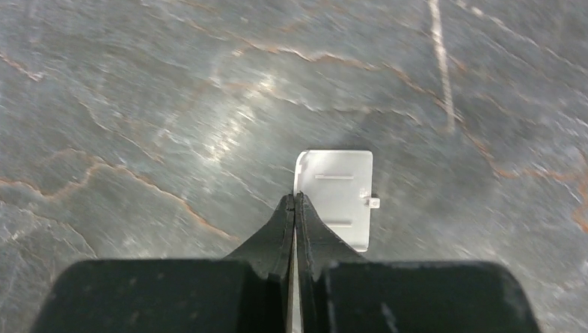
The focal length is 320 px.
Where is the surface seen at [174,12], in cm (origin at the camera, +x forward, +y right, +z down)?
(14.6, -5.4, -7.0)

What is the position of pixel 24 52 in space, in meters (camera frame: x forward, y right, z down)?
(0.157, -0.131, -0.056)

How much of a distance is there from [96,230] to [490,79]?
0.21 meters

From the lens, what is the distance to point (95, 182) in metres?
0.17

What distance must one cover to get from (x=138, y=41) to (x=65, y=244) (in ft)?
0.38

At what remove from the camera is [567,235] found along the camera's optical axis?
5.73 inches

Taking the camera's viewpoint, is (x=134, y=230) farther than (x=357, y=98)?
Yes

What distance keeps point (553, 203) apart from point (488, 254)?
3.6cm

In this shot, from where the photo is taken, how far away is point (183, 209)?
0.539ft

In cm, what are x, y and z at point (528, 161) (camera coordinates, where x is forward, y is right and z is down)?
(14.1, 10.4, -0.2)

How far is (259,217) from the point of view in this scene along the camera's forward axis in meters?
0.16

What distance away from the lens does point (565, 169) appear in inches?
5.52

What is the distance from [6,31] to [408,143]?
198 millimetres

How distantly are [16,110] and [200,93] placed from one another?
9.8 centimetres

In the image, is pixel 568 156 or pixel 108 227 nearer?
pixel 568 156

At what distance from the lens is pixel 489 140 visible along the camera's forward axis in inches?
5.56

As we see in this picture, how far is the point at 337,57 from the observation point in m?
0.14

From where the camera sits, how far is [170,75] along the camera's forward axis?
152 mm

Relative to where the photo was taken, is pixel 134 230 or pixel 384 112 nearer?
pixel 384 112

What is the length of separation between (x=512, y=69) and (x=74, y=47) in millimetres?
200

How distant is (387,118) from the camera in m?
0.14
